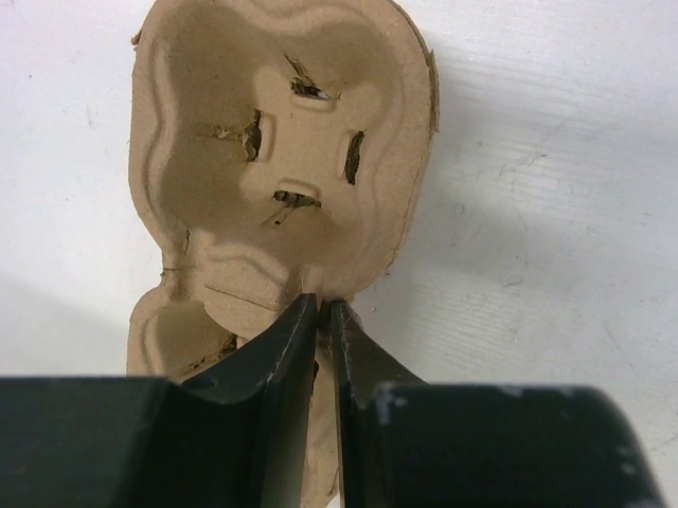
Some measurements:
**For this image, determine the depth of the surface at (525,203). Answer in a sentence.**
The z-distance from the camera to the surface at (525,203) is 182 millimeters.

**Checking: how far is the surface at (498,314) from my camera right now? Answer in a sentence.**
The estimated depth of the surface at (498,314) from the camera is 199 millimeters.

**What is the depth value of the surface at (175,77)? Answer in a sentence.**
The camera sees the surface at (175,77) at a depth of 139 millimeters.

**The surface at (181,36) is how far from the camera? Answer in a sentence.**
From where the picture was taken, the surface at (181,36) is about 134 millimeters away.

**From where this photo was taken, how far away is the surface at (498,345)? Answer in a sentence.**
Seen from the camera, the surface at (498,345) lies at a depth of 203 millimeters.

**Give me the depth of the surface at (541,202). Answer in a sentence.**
The surface at (541,202) lies at roughly 180 millimeters from the camera.

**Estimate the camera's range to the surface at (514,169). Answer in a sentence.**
The photo places the surface at (514,169) at a depth of 180 millimeters.

